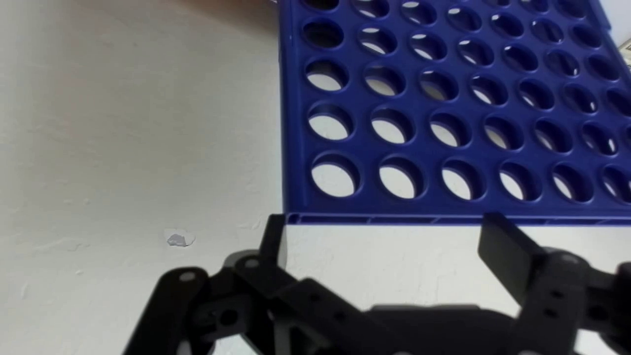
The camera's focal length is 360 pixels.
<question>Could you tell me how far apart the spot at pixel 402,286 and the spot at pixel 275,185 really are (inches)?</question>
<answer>Estimated: 6.5 inches.</answer>
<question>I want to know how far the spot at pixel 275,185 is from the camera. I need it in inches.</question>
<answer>It's roughly 12.4 inches from the lens.</answer>
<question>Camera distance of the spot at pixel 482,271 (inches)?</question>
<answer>Roughly 17.0 inches.</answer>
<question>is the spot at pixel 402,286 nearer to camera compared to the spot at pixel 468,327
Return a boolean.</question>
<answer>False</answer>
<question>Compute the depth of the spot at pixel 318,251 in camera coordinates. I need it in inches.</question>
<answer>Its depth is about 12.7 inches.</answer>
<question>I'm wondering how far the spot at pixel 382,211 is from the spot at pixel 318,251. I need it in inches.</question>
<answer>roughly 6.8 inches</answer>
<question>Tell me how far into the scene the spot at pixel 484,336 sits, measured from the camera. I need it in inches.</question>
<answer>3.4 inches, roughly.</answer>
